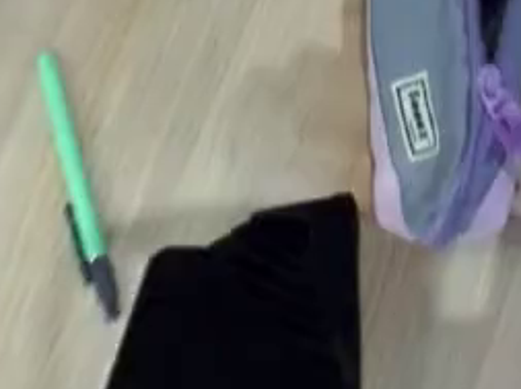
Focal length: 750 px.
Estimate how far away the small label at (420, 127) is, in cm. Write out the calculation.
Actual size ~ 3.8 cm
Edge pixels: (408, 76), (427, 157)
Size in the image = sqrt((427 - 408)**2 + (157 - 76)**2) = 83 px
Depth = focal length * actual size / size in the image = 750 * 3.8 / 83 = 34.3 cm
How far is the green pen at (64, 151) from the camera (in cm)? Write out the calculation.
Actual size ~ 14.2 cm
Edge pixels: (39, 55), (110, 320)
Size in the image = sqrt((110 - 39)**2 + (320 - 55)**2) = 274 px
Depth = focal length * actual size / size in the image = 750 * 14.2 / 274 = 38.9 cm
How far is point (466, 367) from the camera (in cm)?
39.1
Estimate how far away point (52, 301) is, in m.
0.381
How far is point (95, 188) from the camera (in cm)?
39.1
